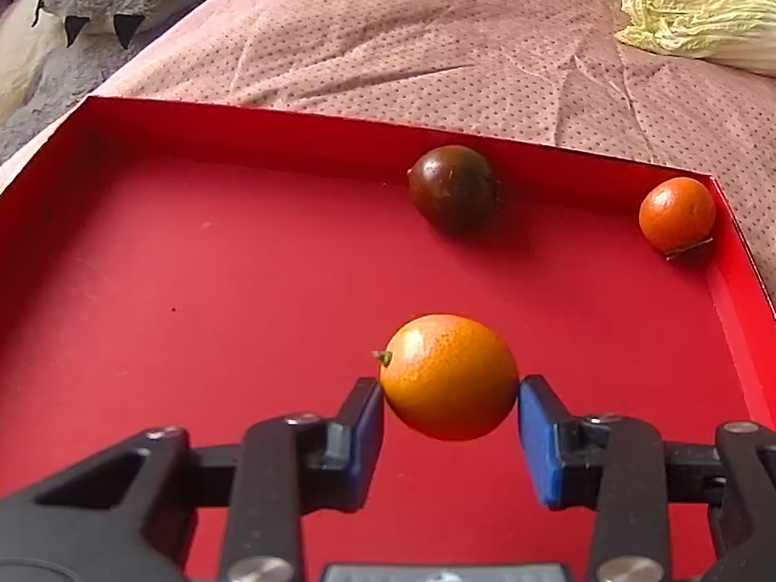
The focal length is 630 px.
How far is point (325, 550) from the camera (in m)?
0.179
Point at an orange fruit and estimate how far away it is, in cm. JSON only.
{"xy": [448, 373], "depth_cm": 14.4}
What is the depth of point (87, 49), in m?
0.687
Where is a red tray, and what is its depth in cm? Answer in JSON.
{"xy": [207, 269], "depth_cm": 25.7}
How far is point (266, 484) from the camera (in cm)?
8.2
